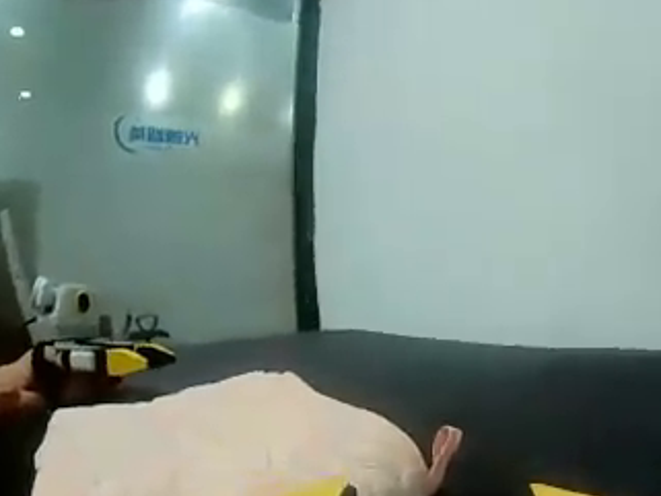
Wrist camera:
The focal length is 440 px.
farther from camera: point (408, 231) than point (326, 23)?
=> no
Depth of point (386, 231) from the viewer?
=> 1024 millimeters from the camera.
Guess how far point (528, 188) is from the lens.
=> Approximately 686 millimeters.
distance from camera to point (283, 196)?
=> It's roughly 1304 millimeters from the lens.
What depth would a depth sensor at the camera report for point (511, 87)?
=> It's 712 millimeters away.
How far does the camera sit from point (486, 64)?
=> It's 761 millimeters away.
